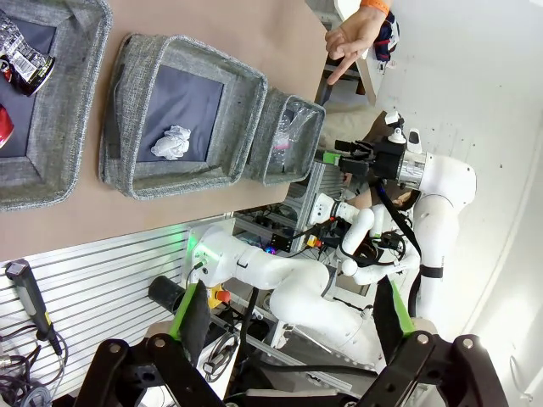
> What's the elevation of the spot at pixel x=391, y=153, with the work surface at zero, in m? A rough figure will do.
approximately 0.32 m
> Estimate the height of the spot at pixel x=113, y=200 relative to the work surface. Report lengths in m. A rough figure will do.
approximately 0.00 m
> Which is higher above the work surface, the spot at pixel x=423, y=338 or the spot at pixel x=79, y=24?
the spot at pixel x=423, y=338
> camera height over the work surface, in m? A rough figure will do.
approximately 0.38 m
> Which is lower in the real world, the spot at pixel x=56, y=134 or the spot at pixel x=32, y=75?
the spot at pixel x=56, y=134
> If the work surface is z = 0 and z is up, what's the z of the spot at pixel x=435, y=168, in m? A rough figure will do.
approximately 0.43 m
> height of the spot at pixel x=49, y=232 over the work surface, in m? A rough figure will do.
approximately 0.00 m
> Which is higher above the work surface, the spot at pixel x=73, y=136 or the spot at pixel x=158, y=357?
the spot at pixel x=158, y=357
